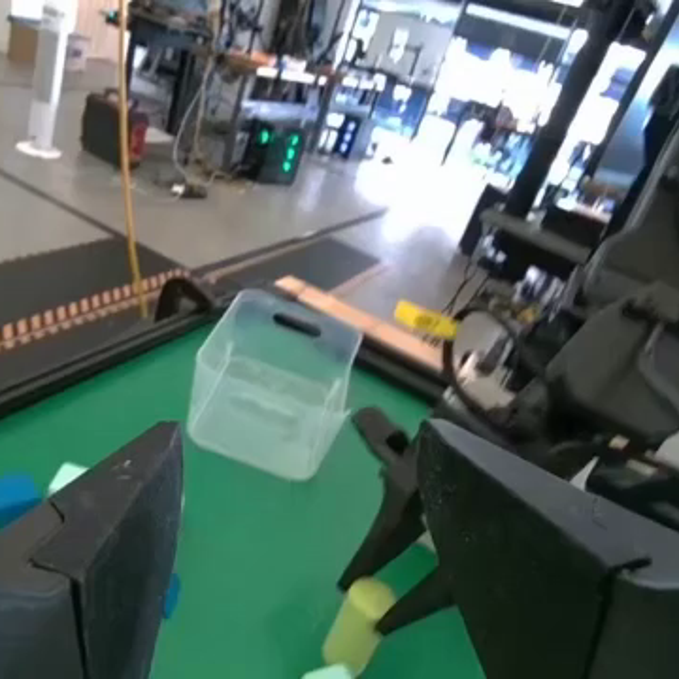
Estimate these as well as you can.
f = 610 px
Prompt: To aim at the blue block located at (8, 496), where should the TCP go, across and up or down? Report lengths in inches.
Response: left by 7.0, down by 7.3

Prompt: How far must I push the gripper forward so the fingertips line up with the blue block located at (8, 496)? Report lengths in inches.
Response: 10.3

